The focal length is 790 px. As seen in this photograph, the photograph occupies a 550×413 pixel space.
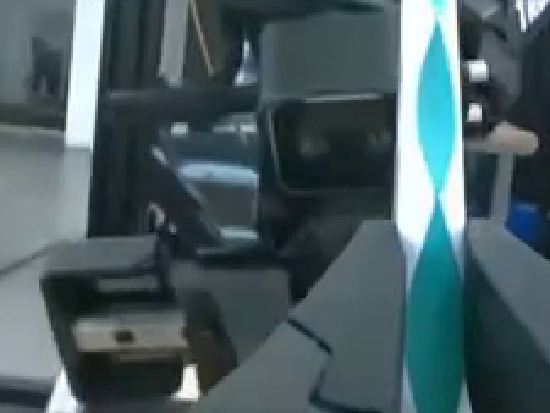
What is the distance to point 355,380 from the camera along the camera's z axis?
65mm

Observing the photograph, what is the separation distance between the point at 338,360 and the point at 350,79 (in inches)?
6.31

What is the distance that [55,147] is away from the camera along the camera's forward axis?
5.320m

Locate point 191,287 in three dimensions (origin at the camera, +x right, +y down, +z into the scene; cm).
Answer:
(-2.2, 2.2, 22.8)

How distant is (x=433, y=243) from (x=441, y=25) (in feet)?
0.085

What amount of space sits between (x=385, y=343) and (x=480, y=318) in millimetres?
20

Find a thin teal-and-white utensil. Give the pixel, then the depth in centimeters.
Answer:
(429, 235), 9.3 centimeters

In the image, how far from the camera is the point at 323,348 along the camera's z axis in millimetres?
70

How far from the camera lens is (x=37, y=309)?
3.445m

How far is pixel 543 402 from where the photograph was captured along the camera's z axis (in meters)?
0.069

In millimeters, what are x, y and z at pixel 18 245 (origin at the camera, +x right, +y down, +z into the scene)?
(-1318, 189, 4293)

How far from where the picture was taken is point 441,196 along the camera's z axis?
94mm

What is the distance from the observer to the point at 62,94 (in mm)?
4982

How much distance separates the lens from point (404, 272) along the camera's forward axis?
3.50 inches
